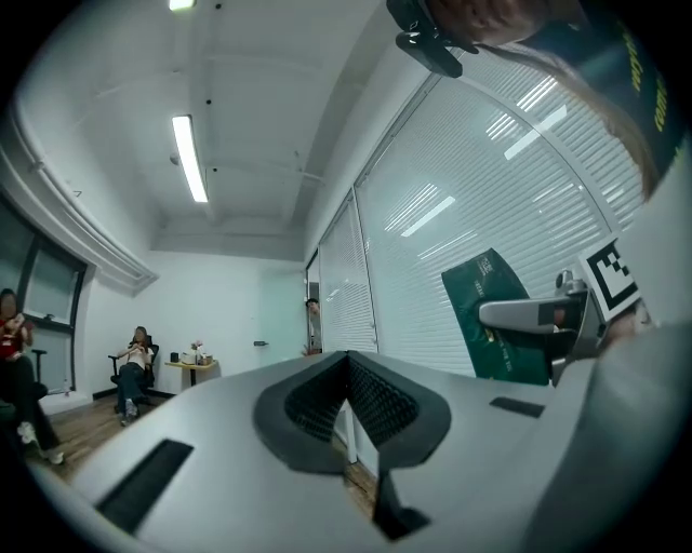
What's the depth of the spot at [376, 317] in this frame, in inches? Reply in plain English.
The distance between the lens and the spot at [376, 317] is 40.9 inches.
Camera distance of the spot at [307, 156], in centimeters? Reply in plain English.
The camera is separated from the spot at [307, 156] by 199.8 centimeters.
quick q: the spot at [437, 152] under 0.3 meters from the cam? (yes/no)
No.
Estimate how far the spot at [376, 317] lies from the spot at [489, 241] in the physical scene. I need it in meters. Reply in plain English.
The Euclidean distance from the spot at [489, 241] to the spot at [376, 317] measures 0.760 meters.
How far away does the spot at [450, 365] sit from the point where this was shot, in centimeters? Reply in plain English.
Measured from the camera, the spot at [450, 365] is 55.7 centimeters away.
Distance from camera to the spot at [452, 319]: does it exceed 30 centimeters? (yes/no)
Yes.
